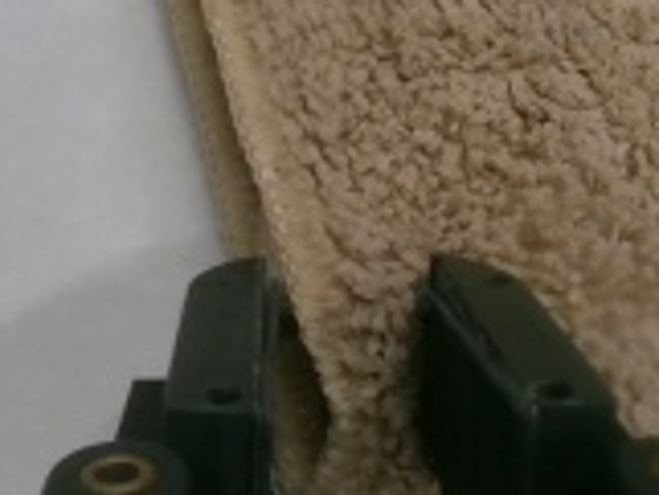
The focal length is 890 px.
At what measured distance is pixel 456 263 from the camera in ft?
0.32

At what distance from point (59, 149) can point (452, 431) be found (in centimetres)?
6.8

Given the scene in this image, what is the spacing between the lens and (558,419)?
0.07 metres

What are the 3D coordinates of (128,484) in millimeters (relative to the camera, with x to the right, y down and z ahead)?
(-15, 18, 65)

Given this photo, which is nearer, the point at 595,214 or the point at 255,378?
the point at 255,378

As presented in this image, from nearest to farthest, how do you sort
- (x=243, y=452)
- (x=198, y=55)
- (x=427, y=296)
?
(x=243, y=452), (x=427, y=296), (x=198, y=55)

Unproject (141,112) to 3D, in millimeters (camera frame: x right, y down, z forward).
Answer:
(-27, -19, 127)

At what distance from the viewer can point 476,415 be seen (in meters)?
0.08

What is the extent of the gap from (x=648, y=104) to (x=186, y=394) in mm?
82

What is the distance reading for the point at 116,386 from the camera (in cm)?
10.7

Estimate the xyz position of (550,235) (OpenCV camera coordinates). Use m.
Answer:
(0.026, -0.001, 0.107)

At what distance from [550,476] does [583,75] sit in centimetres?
6.9

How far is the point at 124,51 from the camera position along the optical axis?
13.1cm

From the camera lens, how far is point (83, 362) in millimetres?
108

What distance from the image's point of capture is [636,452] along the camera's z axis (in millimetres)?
69

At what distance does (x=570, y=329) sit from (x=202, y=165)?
0.06 metres

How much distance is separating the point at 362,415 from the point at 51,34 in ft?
0.25

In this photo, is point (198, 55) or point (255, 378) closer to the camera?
point (255, 378)

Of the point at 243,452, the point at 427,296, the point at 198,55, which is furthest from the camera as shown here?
the point at 198,55

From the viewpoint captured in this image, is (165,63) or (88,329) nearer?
(88,329)

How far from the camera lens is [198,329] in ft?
0.27

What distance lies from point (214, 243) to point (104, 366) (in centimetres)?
2.2

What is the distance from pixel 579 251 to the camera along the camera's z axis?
10.7 centimetres
